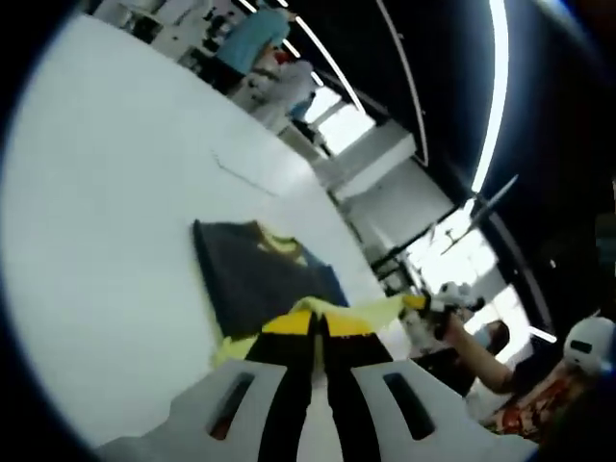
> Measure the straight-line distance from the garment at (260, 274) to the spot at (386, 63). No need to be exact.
4.0m
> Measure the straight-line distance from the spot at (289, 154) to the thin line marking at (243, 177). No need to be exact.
0.6m
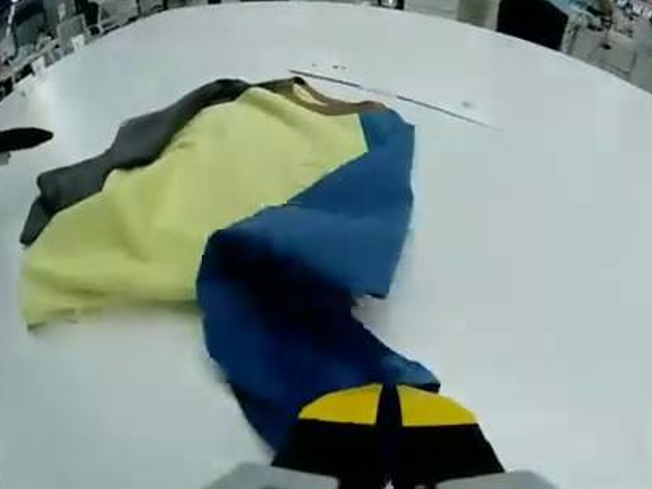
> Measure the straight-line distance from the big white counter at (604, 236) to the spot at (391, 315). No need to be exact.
0.2m
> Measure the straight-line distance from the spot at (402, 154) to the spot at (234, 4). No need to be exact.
1.3m
